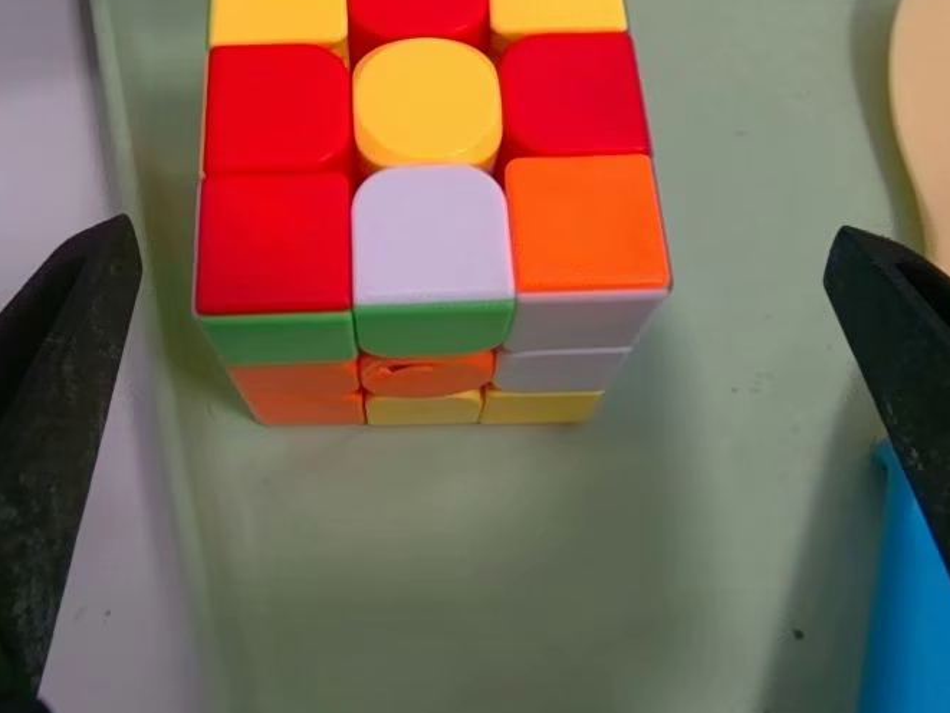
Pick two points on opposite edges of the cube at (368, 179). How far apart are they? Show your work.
Actual size ≈ 5.5 cm
Opposite edges: (199, 182), (655, 174)
Size in the image = sqrt((655 - 199)^2 + (182 - 174)^2) = 456 px
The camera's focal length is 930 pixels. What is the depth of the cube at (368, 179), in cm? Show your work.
Depth = focal length * actual size / size in the image = 930 * 5.5 / 456 = 11.2 cm
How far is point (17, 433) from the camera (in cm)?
8.3
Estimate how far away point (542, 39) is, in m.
0.120
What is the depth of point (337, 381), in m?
0.132
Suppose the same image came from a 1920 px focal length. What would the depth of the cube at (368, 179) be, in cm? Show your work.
Depth = focal length * actual size / size in the image = 1920 * 5.5 / 456 = 23.2 cm
